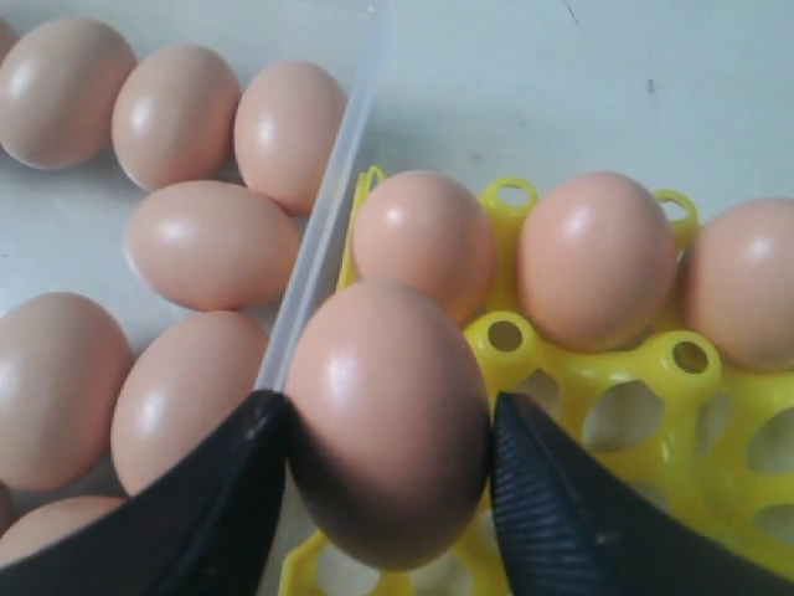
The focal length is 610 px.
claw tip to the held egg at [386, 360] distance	2.1 cm.
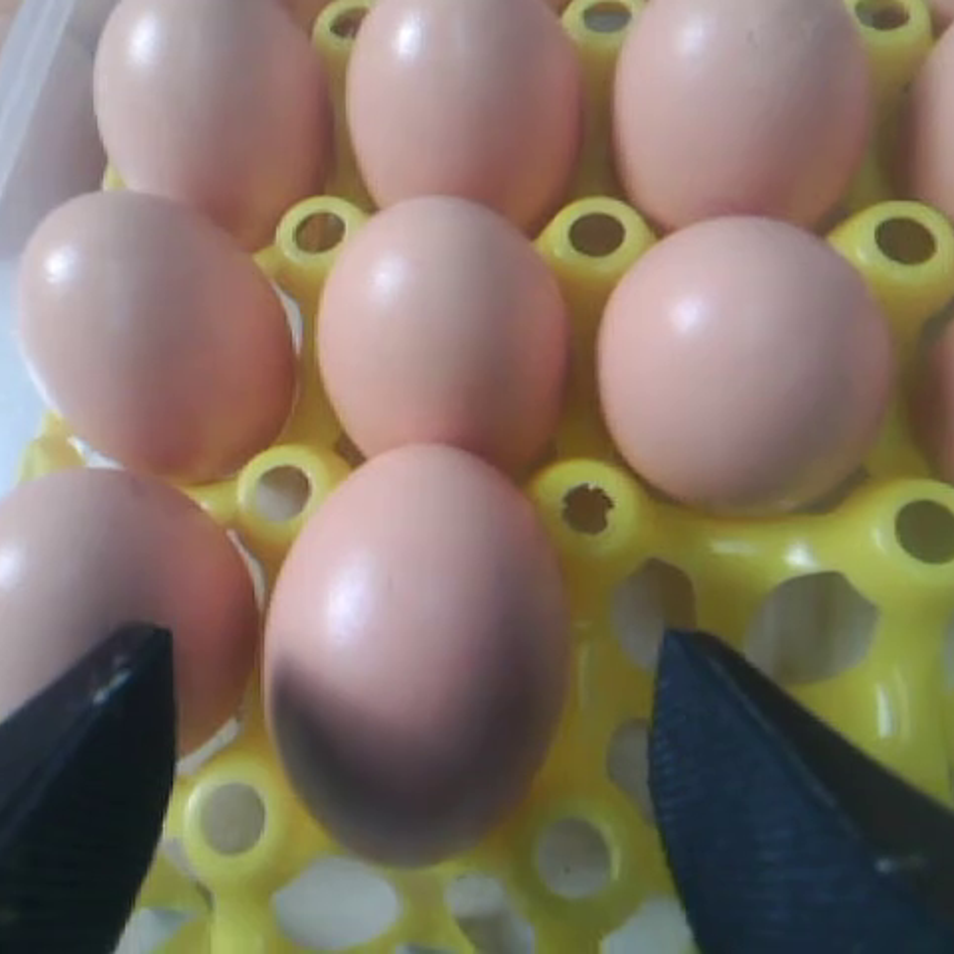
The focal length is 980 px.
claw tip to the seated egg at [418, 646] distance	1.0 cm.
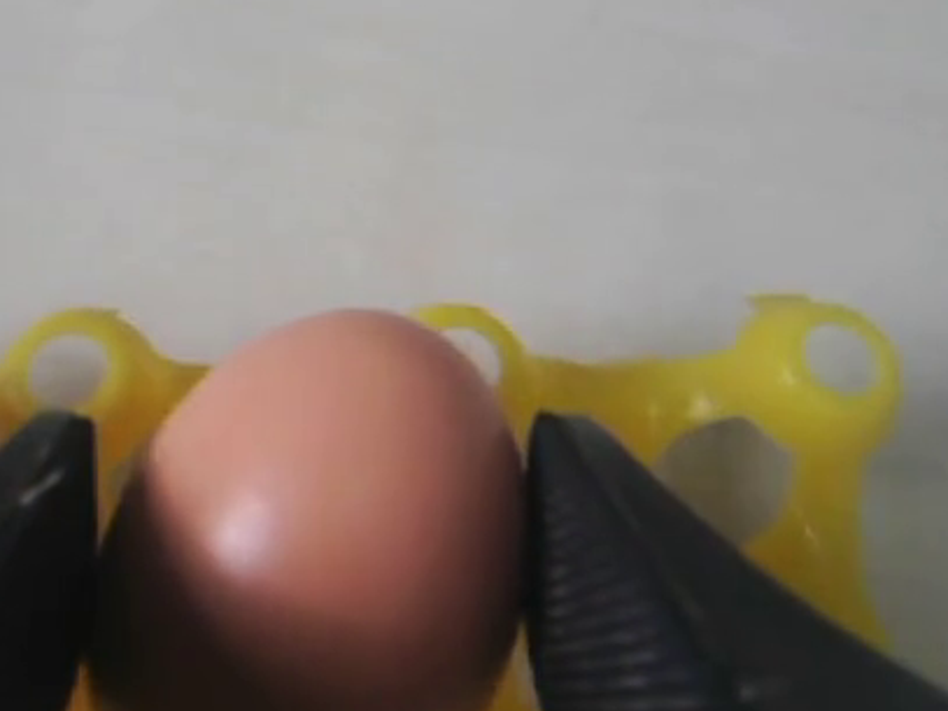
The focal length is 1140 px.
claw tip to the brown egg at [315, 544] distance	2.3 cm.
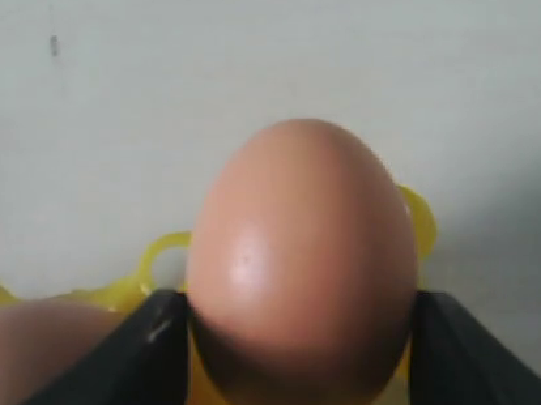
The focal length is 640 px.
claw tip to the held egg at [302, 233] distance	2.8 cm.
